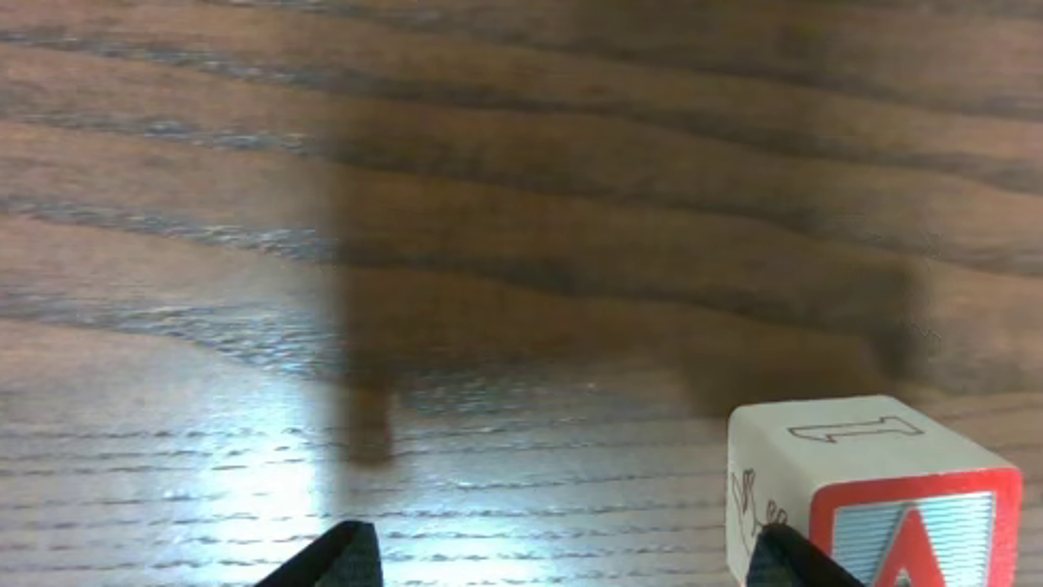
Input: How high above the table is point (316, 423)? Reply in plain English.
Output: Relative to the table, the height of point (316, 423) is 0 mm.
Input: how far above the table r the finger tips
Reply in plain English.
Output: To bring its tips level with the table, the hand must descend 20 mm.
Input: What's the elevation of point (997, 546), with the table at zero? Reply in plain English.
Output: Measured up from the table, point (997, 546) is at 29 mm.
